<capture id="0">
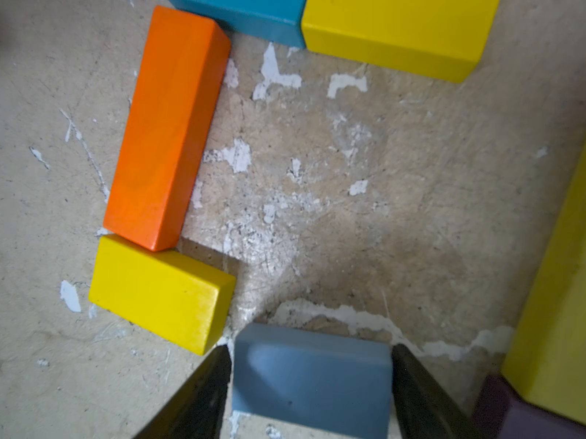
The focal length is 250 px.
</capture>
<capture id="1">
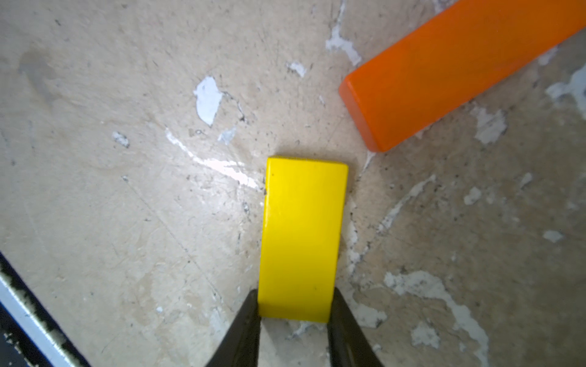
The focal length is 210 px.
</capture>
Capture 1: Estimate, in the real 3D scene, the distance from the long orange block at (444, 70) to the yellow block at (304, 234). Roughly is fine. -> Just about 0.07 meters.
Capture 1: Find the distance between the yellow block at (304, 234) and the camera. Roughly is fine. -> I'd estimate 0.08 meters.
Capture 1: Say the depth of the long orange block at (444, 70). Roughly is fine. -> That's 0.07 meters.
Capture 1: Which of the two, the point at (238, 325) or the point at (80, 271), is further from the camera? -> The farther one is the point at (80, 271).
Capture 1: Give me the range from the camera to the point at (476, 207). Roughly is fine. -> That's 0.09 meters.
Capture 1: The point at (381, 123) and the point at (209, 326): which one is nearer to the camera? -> The point at (381, 123) is nearer.
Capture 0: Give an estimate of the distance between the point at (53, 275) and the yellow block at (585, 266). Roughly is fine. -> roughly 0.23 meters
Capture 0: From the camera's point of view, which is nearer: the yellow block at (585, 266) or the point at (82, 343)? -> The yellow block at (585, 266) is nearer the lens.
